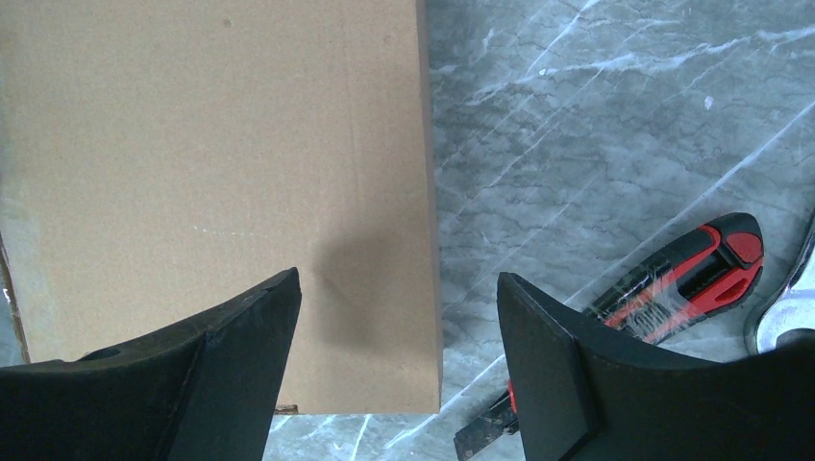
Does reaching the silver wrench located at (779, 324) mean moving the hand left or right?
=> Right.
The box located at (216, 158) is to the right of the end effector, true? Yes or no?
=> No.
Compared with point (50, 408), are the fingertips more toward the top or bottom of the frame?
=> Top.
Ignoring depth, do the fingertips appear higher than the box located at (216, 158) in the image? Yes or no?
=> No.
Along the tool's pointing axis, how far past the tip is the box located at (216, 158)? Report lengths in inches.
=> 1.6 in.
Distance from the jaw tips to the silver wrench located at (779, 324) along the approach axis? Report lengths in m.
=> 0.014 m.
